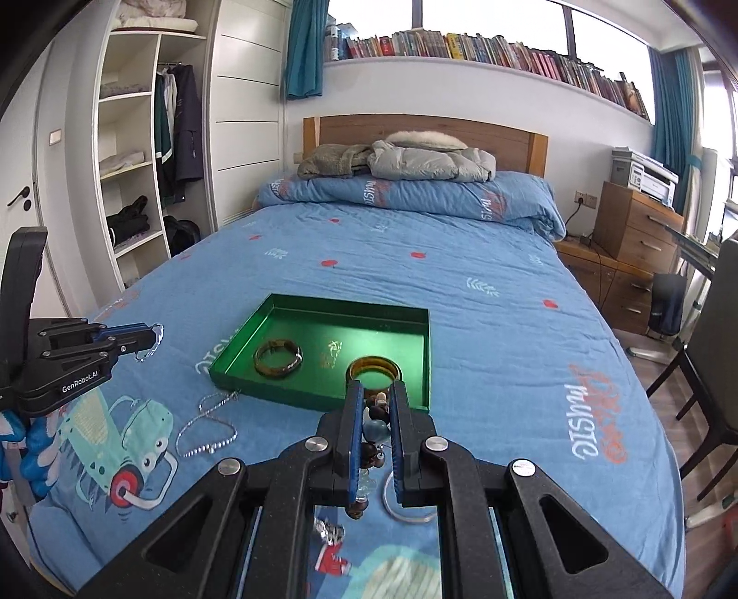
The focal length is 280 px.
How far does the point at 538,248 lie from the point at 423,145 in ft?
2.458

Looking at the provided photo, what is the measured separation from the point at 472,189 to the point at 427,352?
105.5cm

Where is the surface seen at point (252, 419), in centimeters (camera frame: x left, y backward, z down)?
(15.7, -32.2, 13.5)

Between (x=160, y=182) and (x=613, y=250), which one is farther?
(x=613, y=250)

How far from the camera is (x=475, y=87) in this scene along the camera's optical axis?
1.236 meters

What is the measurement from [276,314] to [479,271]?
1.720 feet

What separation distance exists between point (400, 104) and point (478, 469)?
1.927 metres

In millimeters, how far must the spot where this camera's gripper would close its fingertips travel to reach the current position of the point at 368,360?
278

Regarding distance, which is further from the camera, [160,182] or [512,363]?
[160,182]

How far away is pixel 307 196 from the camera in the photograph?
4.363 ft

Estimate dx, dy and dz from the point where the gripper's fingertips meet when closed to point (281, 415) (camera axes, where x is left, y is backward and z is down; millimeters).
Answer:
(120, -201, 92)

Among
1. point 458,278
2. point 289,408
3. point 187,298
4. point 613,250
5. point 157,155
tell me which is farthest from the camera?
point 613,250

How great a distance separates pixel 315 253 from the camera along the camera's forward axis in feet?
2.572

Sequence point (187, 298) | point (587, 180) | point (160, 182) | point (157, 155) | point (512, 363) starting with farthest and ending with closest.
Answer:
point (587, 180), point (160, 182), point (157, 155), point (187, 298), point (512, 363)

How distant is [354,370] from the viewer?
39.4 centimetres

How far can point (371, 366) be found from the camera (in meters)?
0.402

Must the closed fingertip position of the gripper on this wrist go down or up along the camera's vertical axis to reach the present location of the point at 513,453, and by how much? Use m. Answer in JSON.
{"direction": "down", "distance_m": 0.133}

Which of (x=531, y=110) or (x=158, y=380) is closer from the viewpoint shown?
(x=158, y=380)

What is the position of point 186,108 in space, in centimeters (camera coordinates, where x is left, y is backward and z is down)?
(99.1, -93.4, -107.6)

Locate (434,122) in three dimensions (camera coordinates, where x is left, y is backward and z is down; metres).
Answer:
(-0.349, -1.397, -1.150)

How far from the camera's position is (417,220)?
3.708 feet

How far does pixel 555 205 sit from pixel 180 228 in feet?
6.709

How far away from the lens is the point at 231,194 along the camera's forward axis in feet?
4.757

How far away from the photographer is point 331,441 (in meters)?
0.081

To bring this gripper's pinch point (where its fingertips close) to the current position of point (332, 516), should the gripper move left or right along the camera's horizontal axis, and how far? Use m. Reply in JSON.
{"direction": "left", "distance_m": 0.045}

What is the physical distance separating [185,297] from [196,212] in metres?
1.191

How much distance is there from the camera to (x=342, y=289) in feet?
1.996
